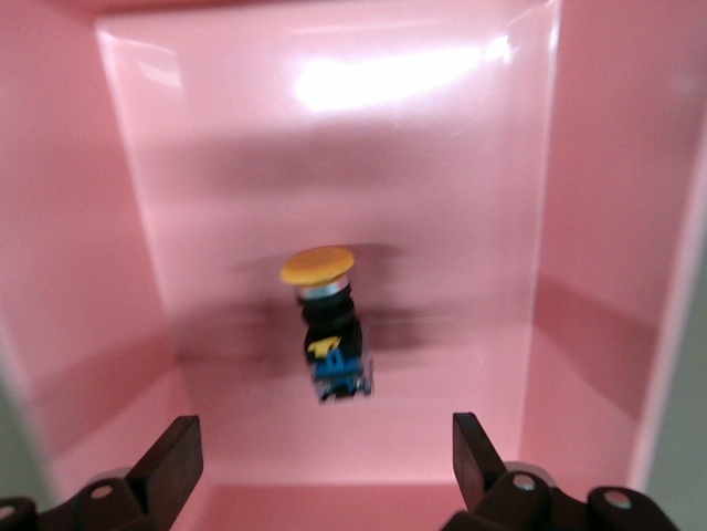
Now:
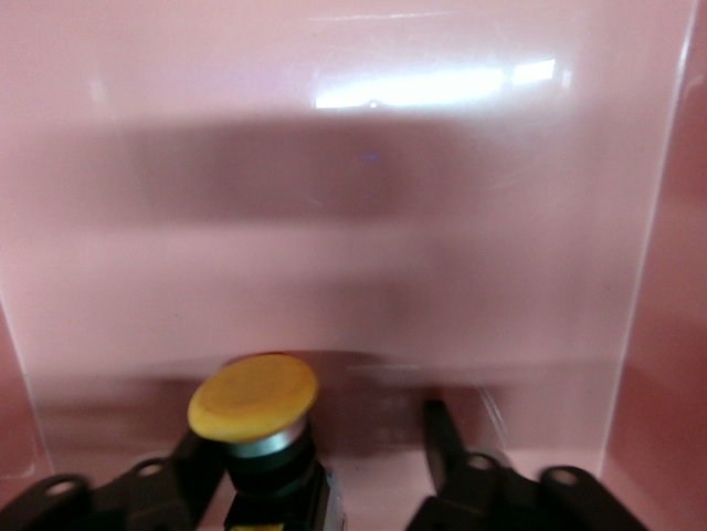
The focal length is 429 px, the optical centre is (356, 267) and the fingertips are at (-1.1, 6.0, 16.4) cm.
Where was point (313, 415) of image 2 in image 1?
[350, 288]
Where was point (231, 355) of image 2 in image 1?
[298, 251]
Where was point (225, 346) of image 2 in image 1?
[294, 246]
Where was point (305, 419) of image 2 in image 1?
[350, 281]
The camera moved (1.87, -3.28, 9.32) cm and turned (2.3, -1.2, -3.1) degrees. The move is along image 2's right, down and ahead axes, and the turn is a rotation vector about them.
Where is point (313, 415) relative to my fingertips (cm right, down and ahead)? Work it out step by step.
In image 1: (350, 288)
Lens distortion: small
With the camera's turn undone = (350, 288) rotated by (-2.3, 1.2, 3.1) degrees = (357, 305)
Shift in y = 305 − 415 = -110 px
Pixels from centre = 305 − 267 = 38 px
Depth = (focal length × move down − pixels from centre × move ahead) / shift = (429 × (-3.28) − 38 × 9.32) / (-110) = (-1407.12 − 354.16) / (-110) = -1761.28 / (-110) = 16.0 cm
Right of the camera = (x − centre x) × depth / focal length = (313 − 356) × 16.0 / 429 = -1.6 cm
Down from the camera = (y − centre y) × depth / focal length = (415 − 267) × 16.0 / 429 = 5.5 cm
Offset = (right, down, depth) − fingertips = (-1.6, 5.5, 16.0) − (-1.1, 6.0, 16.4) = (-0.5, -0.5, -0.4) cm
Between the fingers? yes
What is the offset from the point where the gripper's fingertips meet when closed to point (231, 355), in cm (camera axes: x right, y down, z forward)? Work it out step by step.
In image 1: (298, 251)
Lens distortion: small
With the camera's turn undone = (298, 251) rotated by (-2.3, 1.2, 3.1) degrees = (308, 265)
Shift in y = 265 − 355 = -90 px
Pixels from centre = 265 − 267 = -2 px
Depth = (focal length × move down − pixels from centre × move ahead) / shift = (429 × (-3.28) − (-2) × 9.32) / (-90) = (-1407.12 − (-18.64)) / (-90) = -1388.48 / (-90) = 15.4 cm
Right of the camera = (x − centre x) × depth / focal length = (231 − 356) × 15.4 / 429 = -4.5 cm
Down from the camera = (y − centre y) × depth / focal length = (355 − 267) × 15.4 / 429 = 3.2 cm
Offset = (right, down, depth) − fingertips = (-4.5, 3.2, 15.4) − (-1.1, 6.0, 16.4) = (-3.4, -2.8, -1.0) cm
Between the fingers? no
